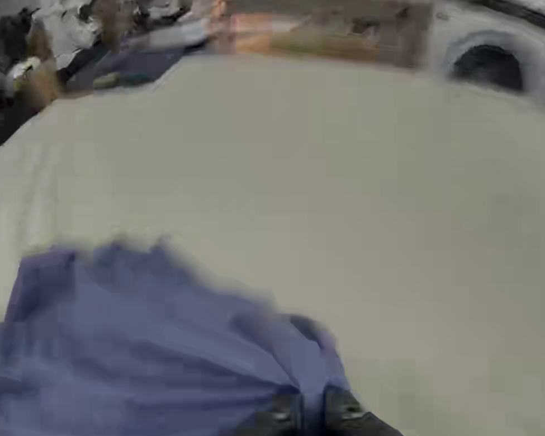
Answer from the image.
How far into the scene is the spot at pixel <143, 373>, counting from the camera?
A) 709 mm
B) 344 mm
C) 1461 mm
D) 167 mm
D) 167 mm

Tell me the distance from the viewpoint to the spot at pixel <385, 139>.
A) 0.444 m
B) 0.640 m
A) 0.444 m

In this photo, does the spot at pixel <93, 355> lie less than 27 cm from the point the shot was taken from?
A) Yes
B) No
A) Yes

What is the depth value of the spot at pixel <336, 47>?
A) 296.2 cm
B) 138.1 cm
B) 138.1 cm

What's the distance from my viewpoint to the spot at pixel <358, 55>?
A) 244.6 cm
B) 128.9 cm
B) 128.9 cm

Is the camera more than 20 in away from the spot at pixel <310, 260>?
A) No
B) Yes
A) No

